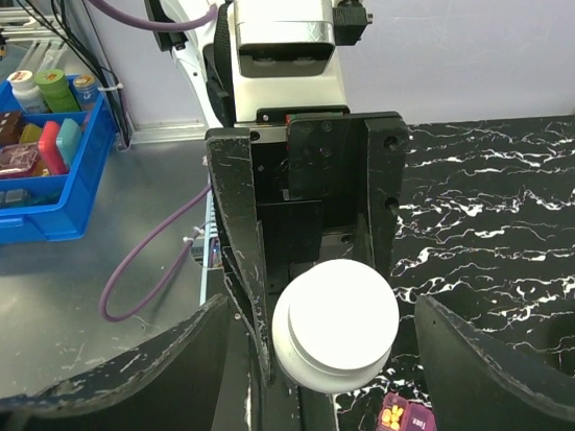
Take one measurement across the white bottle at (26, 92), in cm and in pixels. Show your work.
True size ≈ 6.9 cm
Edges: (17, 71), (36, 113)
Apparent size = √((36 − 17)² + (113 − 71)²) = 46 px
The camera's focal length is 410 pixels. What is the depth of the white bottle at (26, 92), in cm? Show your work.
Distance from the camera = focal length × true size / apparent size = 410 × 6.9 / 46 = 61.5 cm
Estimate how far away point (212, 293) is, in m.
0.564
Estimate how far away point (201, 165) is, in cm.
70.2
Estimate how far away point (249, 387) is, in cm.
50.1
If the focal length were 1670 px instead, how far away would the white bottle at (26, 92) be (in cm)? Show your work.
Distance from the camera = focal length × true size / apparent size = 1670 × 6.9 / 46 = 250.5 cm
